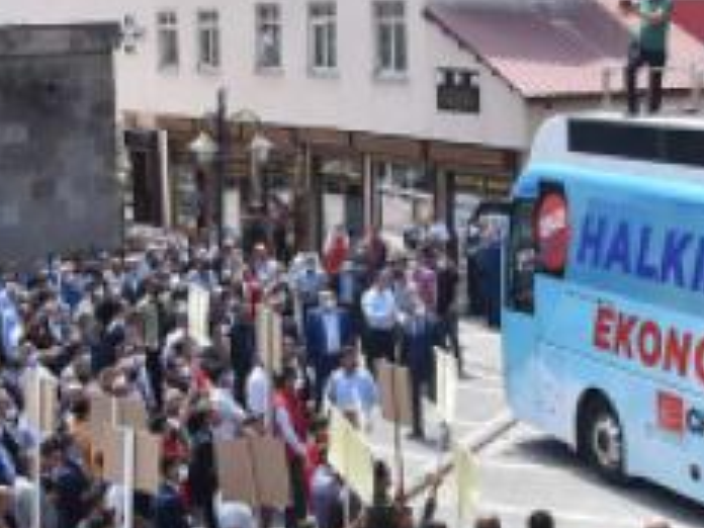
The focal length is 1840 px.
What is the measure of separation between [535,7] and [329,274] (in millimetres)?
10009

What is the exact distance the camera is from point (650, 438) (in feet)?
56.6

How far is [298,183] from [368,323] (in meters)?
16.7

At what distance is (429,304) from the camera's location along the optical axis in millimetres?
23190

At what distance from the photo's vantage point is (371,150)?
35694mm

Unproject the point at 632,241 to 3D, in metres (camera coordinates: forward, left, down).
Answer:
(17.14, -2.62, -0.21)

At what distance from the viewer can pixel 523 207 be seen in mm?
19299

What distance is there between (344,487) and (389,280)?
7814 millimetres

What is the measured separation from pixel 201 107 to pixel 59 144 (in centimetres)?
1115

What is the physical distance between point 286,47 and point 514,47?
720cm

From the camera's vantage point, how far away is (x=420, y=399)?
2206 cm

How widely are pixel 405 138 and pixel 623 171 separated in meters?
17.2

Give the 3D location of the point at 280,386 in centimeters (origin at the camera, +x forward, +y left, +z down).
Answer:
(1757, 68, 118)

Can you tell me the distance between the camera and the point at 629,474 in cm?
1776

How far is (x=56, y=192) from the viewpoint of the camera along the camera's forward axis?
31061 mm

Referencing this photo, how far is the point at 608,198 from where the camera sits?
17570mm

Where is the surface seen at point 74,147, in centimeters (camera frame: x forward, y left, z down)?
(3114, 466, -196)

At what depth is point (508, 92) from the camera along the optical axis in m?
30.8
